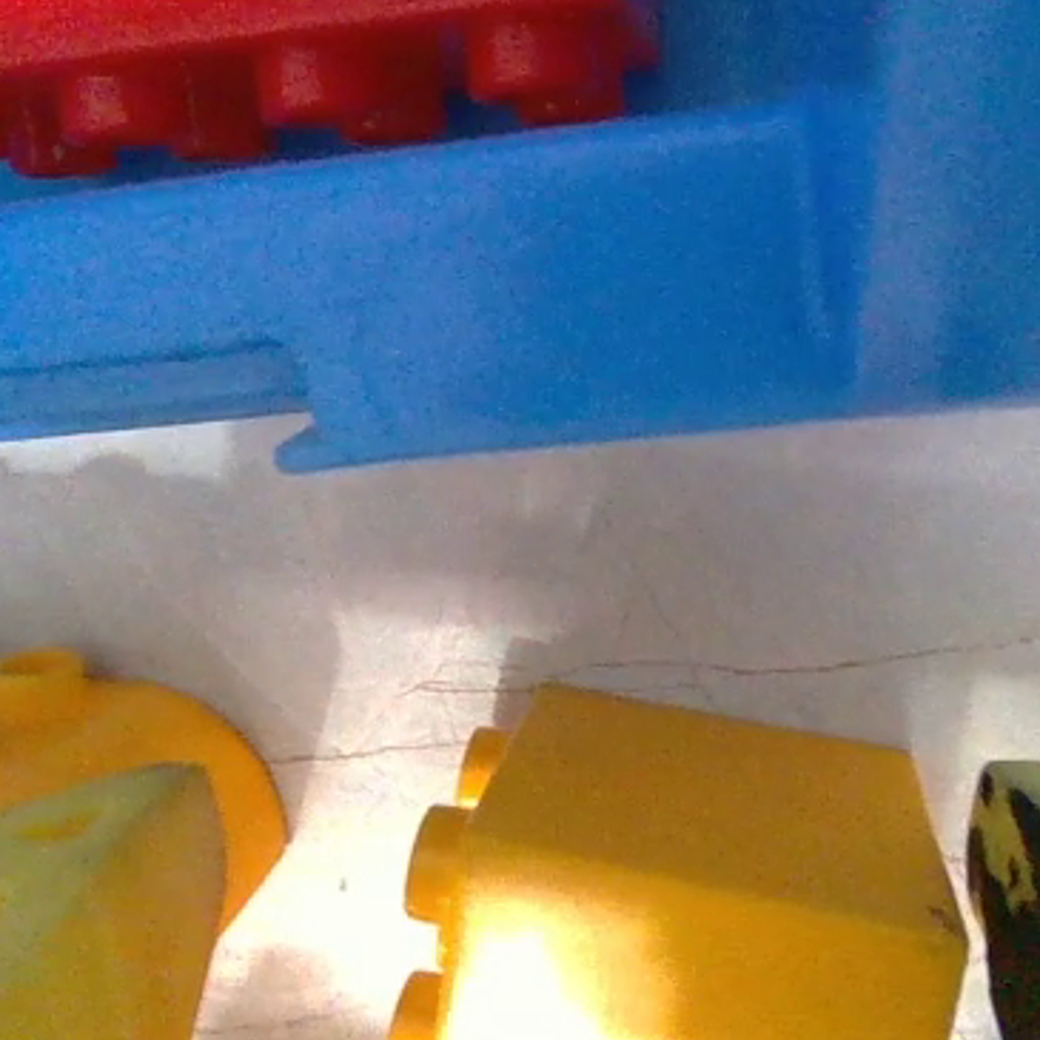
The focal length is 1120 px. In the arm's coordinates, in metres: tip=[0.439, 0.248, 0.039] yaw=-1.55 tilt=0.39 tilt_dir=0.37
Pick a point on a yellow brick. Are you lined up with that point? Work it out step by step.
Yellow brick: at (676, 867)
Spot straight below the gripper: (594, 822)
Error right in the picture ≈ 0.007 m
Error up in the picture ≈ -0.001 m
Picture right, in the arm's axes = (cos(yaw), sin(yaw)) = (cos(-1.55), sin(-1.55)) = (0.021, -1.000)
Picture up, in the arm's axes = (-sin(yaw), cos(yaw)) = (1.000, 0.021)
Move = error right × picture right + error up × picture up = 0.007 × (0.021, -1.000) + (-0.001) × (1.000, 0.021) = (-0.001, -0.007) m
Target = tip + move = (0.439, 0.248) + (-0.001, -0.007) = (0.438, 0.241) m
Distance to move = √((-0.001)² + (-0.007)²) = 0.007 m
Lined up (within 0.02 m)? 0.007 < 0.02, so yes
